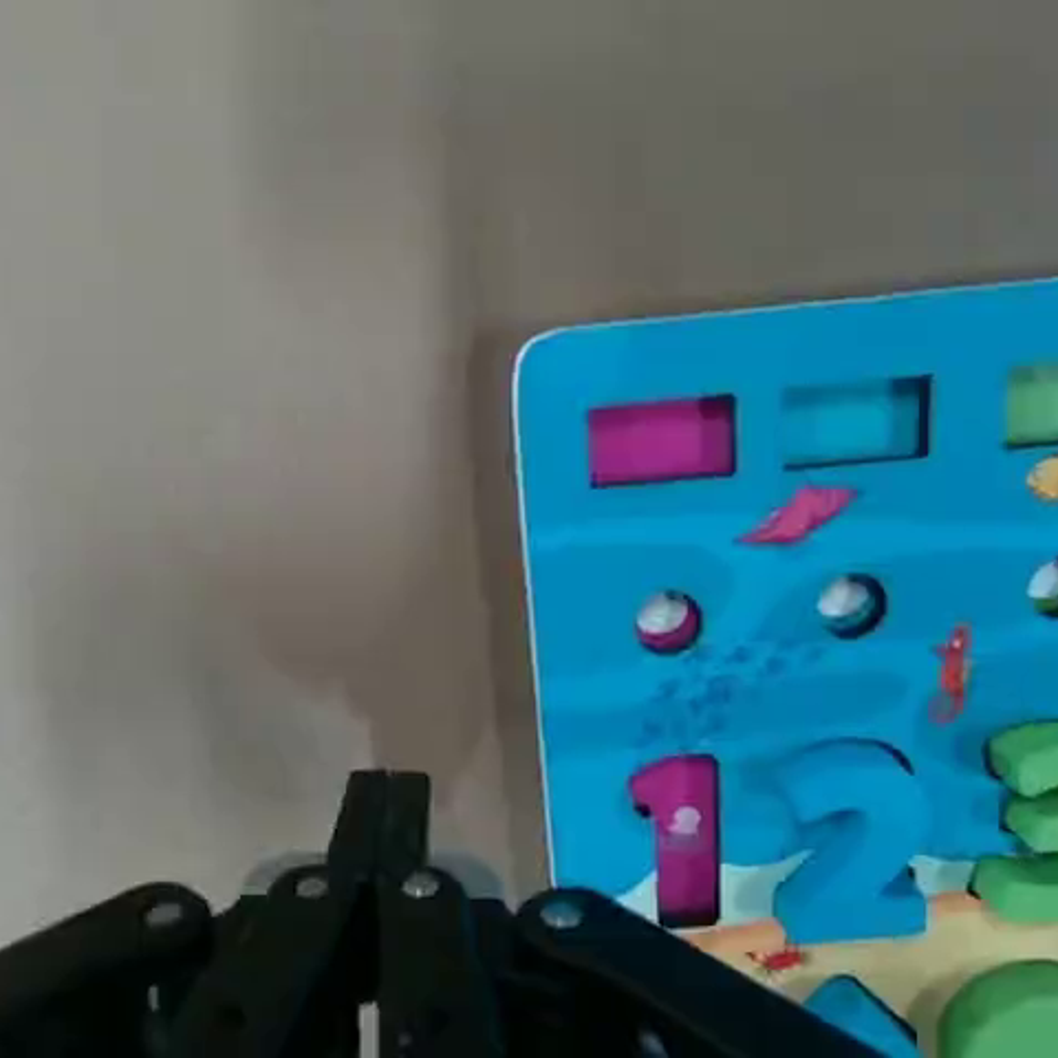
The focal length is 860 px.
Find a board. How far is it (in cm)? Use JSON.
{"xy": [834, 530], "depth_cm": 15.0}
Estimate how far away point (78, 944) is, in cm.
9.7
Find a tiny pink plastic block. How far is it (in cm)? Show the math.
Pixel: (666, 439)
Edge pixels: (592, 447), (733, 434)
Span in the image = sqrt((733 - 592)^2 + (447 - 434)^2) = 142 px
Physical span ≈ 2.4 cm
Depth = focal length * physical span / span in the image = 860 * 2.4 / 142 = 14.5 cm
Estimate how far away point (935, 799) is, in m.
0.164
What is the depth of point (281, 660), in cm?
16.2
